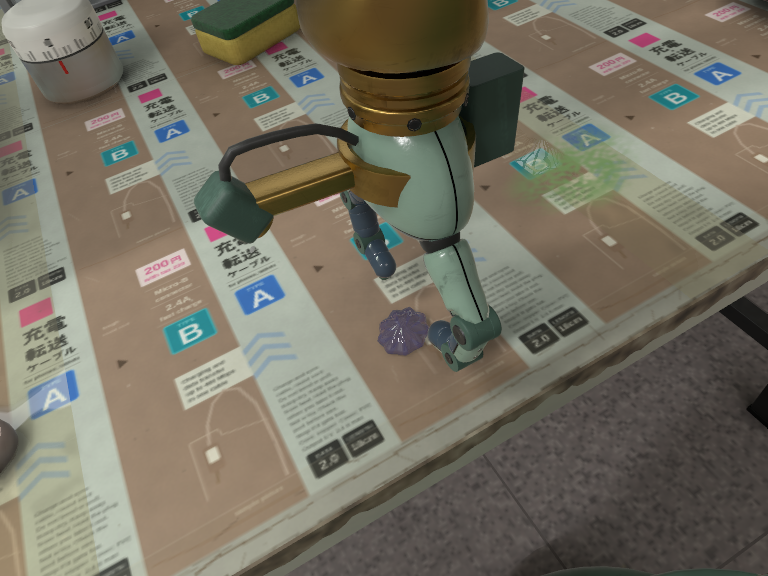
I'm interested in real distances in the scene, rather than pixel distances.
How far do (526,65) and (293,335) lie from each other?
0.248m

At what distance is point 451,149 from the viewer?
0.536ft

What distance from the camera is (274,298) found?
27.6cm

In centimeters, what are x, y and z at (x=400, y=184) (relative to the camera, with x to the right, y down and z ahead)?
(0.5, -3.0, 16.7)

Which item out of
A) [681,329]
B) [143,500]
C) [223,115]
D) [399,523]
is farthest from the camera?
[399,523]

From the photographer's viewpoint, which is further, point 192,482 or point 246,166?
point 246,166

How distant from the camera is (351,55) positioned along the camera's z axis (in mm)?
133

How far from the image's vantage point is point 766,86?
0.332 m

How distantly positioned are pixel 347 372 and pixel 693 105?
25.6cm

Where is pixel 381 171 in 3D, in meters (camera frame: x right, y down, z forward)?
(-0.001, -0.034, 0.166)

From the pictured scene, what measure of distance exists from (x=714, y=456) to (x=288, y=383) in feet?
2.952

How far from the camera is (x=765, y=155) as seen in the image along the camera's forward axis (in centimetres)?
29.6

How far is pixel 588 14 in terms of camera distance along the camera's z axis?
1.352 ft

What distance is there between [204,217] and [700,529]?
3.066ft

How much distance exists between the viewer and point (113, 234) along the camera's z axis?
12.68 inches

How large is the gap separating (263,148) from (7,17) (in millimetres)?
210

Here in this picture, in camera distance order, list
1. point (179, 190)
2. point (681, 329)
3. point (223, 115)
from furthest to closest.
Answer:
point (223, 115), point (179, 190), point (681, 329)

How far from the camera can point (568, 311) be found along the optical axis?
0.817 feet

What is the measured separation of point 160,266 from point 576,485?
80.6 centimetres

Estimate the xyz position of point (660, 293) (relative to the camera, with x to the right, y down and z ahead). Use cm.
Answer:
(12.1, 0.2, 24.9)

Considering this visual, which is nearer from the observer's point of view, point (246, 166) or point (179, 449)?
point (179, 449)

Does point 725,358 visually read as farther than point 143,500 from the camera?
Yes

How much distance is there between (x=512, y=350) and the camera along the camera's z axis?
24.0 centimetres
